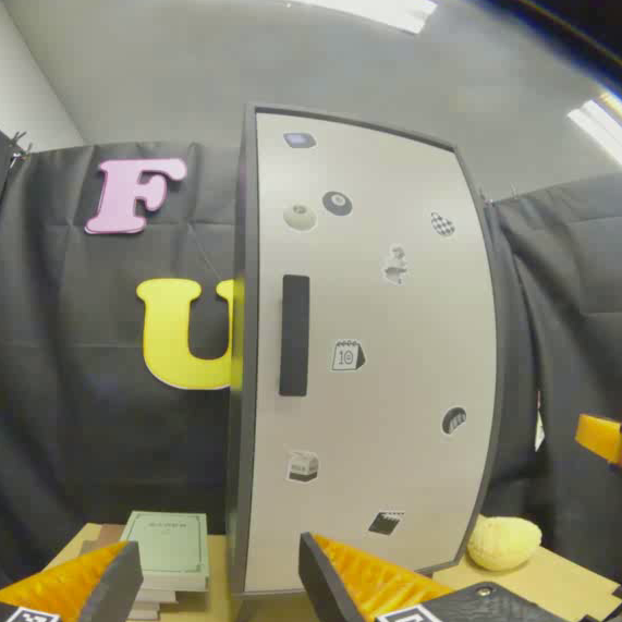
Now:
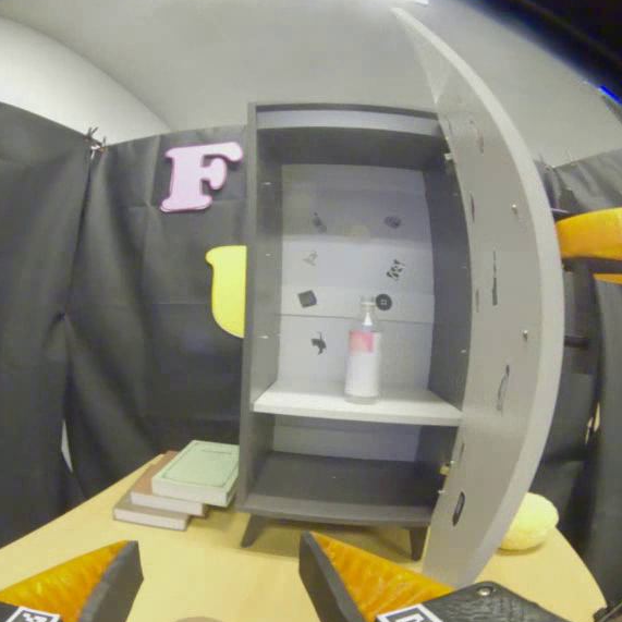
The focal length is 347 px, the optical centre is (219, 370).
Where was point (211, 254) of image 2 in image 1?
[144, 287]
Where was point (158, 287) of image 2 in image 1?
[76, 324]
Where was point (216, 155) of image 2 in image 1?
[156, 171]
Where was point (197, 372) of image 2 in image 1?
[126, 428]
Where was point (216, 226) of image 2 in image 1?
[150, 254]
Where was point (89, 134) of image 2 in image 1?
[15, 139]
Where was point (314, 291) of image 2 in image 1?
hidden
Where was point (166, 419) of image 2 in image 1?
[90, 486]
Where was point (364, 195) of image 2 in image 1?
hidden
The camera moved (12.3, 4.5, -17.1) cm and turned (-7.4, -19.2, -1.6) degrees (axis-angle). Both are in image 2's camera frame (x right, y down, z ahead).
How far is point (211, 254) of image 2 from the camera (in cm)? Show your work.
In image 1: (144, 287)
Lens distortion: too large to triangulate
Depth by eye ≈ 102.9 cm
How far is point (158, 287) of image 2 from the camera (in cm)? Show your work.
In image 1: (76, 324)
Lens distortion: too large to triangulate
Depth by eye ≈ 108.6 cm
